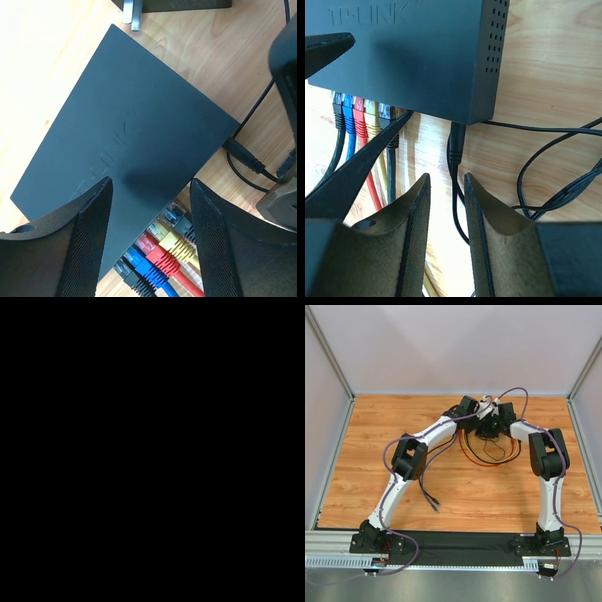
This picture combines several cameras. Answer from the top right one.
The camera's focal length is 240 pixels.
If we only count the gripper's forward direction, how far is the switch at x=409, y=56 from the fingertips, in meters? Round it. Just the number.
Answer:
0.03
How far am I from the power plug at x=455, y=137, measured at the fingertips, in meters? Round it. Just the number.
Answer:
0.03
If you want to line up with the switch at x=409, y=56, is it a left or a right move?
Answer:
left
